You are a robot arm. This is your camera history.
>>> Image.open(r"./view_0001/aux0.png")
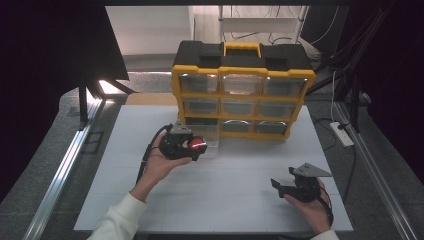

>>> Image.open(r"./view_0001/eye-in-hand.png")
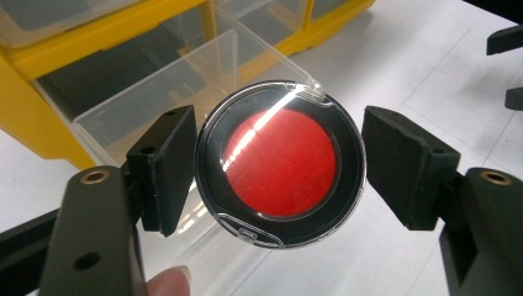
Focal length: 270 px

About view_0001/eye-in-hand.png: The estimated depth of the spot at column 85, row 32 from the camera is 14 cm.
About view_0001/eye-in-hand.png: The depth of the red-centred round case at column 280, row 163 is 9 cm.
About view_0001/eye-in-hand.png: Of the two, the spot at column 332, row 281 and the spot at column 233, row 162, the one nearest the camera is the spot at column 233, row 162.
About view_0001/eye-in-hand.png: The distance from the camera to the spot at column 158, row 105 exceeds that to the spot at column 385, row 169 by 8 cm.
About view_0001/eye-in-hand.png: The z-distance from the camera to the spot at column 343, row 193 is 9 cm.
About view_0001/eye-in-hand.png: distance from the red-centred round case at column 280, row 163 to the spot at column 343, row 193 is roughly 2 cm
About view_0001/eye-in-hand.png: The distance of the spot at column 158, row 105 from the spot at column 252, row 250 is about 13 cm.
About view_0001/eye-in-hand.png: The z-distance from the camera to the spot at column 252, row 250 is 21 cm.
